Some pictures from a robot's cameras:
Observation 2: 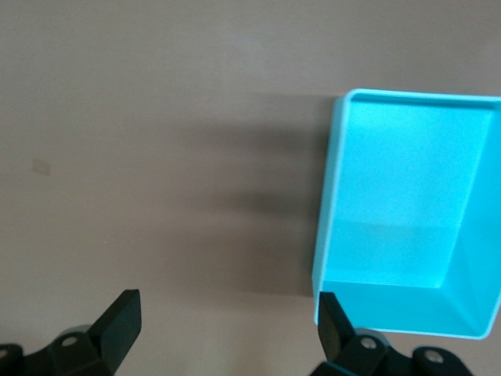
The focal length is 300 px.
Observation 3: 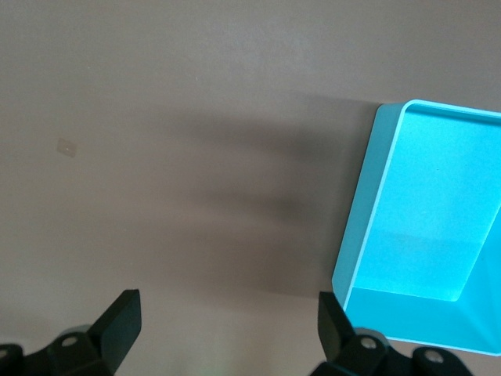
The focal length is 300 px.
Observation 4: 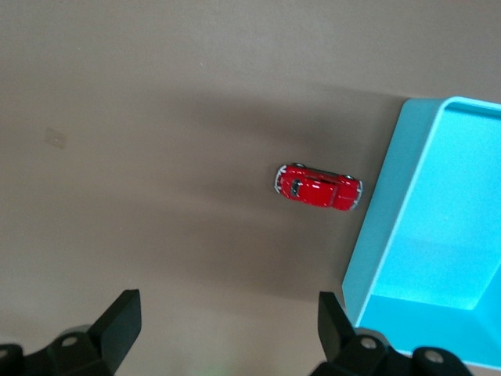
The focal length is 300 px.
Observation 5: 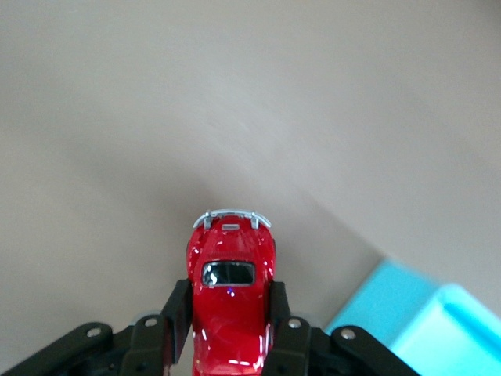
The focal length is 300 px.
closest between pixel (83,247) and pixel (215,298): Pixel (215,298).
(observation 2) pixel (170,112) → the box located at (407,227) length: 40 centimetres.
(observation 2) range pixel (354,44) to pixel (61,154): 46 centimetres.
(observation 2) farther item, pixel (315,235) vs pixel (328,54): Pixel (315,235).
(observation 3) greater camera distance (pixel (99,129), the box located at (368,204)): Pixel (99,129).
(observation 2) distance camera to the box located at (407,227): 48 centimetres.
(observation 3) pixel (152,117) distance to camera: 44 centimetres.
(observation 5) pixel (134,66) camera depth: 29 centimetres.
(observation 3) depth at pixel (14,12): 40 centimetres.
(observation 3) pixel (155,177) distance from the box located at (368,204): 31 centimetres.
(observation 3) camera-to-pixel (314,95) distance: 42 centimetres.
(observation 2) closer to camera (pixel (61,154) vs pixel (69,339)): Pixel (69,339).
